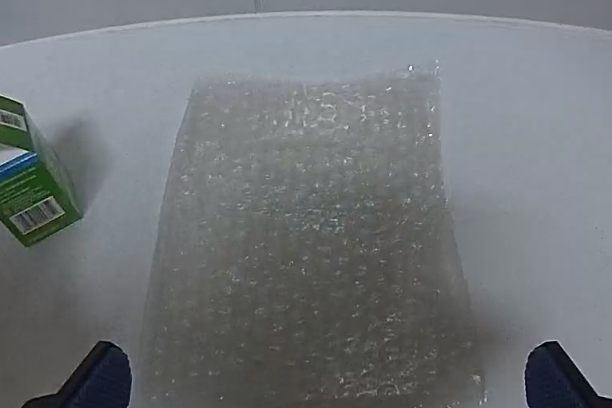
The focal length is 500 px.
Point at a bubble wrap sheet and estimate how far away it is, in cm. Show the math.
Position in the image: (309, 274)
Edges: (155, 255), (454, 238)
Size in pixels = sqrt((454 - 155)**2 + (255 - 238)**2) = 299 px
Actual size ~ 17.9 cm
Depth = focal length * actual size / size in pixels = 500 * 17.9 / 299 = 29.9 cm
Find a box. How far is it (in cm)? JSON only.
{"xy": [16, 173], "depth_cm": 23.7}
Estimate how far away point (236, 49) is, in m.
0.373
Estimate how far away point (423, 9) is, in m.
0.388
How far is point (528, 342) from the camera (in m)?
0.257
